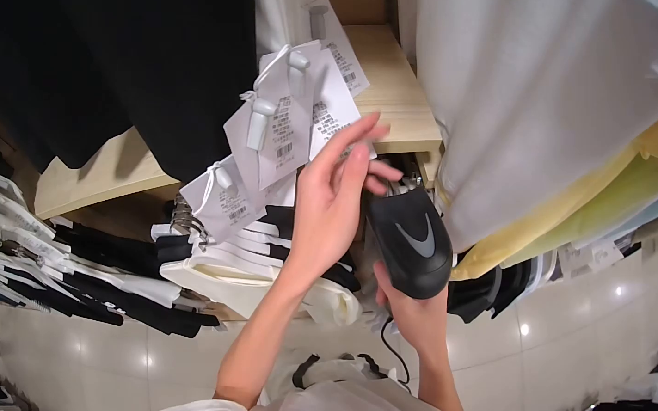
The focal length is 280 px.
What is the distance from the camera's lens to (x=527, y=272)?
61.0 cm

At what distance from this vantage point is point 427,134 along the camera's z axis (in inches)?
12.85

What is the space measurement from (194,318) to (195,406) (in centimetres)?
81.1

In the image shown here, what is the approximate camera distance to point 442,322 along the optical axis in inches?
10.56

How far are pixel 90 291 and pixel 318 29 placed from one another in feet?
3.097

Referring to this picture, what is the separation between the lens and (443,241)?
24.0cm

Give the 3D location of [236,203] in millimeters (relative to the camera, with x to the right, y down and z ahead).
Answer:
(-101, -3, 298)

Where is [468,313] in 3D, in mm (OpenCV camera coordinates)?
(441, 327, 767)

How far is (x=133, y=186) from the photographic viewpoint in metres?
0.323

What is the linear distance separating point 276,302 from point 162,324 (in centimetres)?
77.4

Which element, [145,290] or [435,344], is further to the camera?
[145,290]

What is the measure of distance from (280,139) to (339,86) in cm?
9.1

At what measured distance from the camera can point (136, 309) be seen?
0.680 meters

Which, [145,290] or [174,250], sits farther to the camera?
[145,290]

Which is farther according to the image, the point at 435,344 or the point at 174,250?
the point at 174,250

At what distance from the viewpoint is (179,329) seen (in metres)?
0.876

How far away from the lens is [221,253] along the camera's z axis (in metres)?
0.479

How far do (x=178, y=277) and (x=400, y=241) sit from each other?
23.70 inches

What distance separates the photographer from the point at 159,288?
2.417 feet

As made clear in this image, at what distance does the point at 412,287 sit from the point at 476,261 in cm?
8.1

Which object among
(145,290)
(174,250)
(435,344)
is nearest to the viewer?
(435,344)

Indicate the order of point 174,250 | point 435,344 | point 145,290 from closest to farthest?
point 435,344, point 174,250, point 145,290

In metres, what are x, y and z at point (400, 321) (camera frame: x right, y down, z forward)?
(0.075, 0.118, 0.268)
